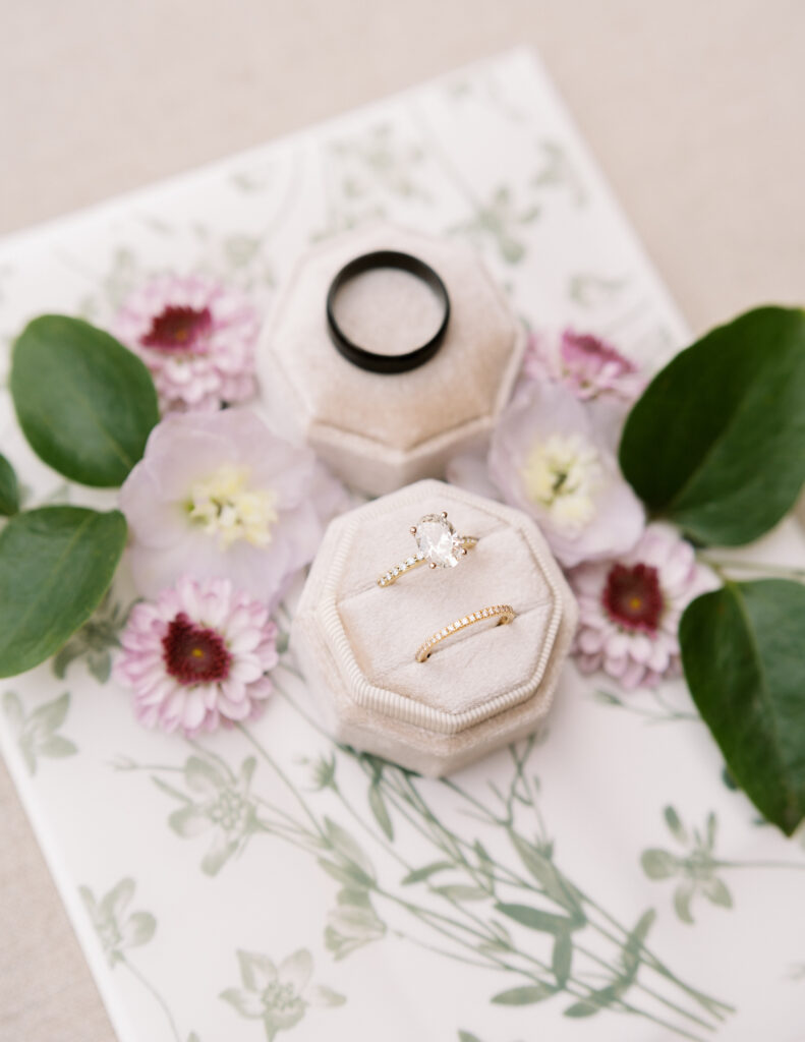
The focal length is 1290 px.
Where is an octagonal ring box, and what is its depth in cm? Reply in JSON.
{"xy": [418, 605], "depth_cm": 21.9}
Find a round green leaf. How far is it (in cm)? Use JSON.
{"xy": [81, 400], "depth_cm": 23.6}
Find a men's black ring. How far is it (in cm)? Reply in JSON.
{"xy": [370, 355], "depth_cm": 23.1}
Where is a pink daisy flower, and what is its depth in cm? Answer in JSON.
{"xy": [198, 657], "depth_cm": 23.2}
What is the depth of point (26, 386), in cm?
23.7
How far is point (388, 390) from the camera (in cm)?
23.6
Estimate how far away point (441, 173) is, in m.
0.288
